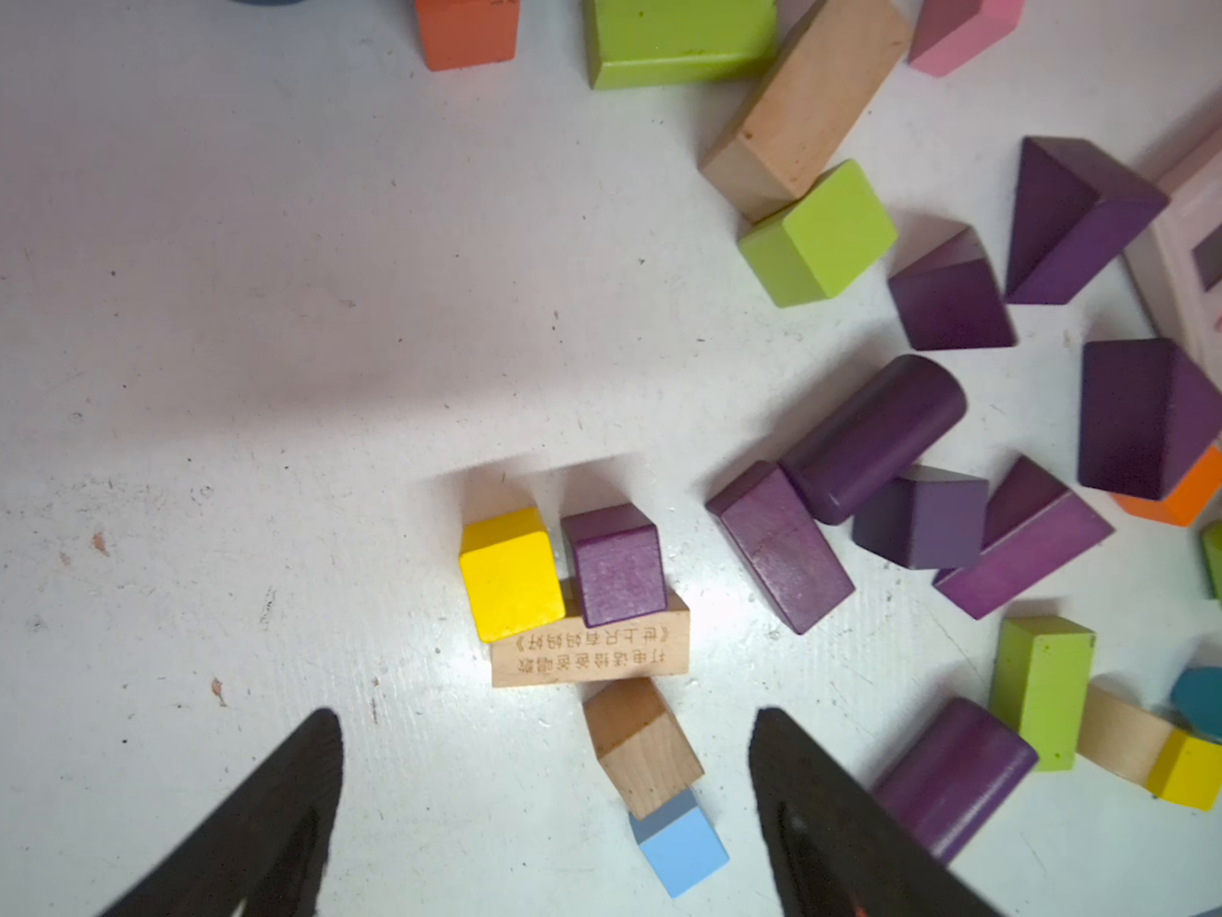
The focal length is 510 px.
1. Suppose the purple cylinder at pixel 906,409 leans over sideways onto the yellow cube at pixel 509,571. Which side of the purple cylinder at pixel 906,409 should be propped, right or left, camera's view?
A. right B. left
B
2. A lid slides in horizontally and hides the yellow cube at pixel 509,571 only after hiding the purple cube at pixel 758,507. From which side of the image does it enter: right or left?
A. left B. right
B
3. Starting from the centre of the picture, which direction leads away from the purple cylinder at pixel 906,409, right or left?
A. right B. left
B
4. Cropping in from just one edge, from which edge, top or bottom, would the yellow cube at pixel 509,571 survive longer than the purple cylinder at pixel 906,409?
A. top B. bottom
A
